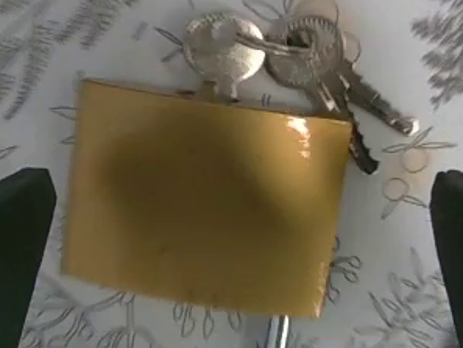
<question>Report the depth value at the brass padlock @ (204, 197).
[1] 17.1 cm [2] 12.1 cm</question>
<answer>1</answer>
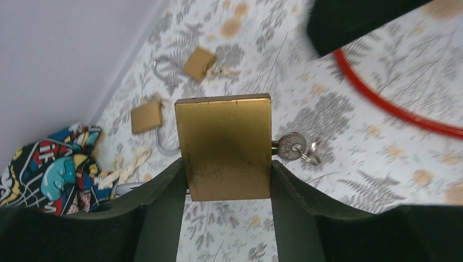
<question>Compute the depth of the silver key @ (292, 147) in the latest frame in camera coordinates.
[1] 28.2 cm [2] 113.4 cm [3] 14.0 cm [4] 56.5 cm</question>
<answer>3</answer>
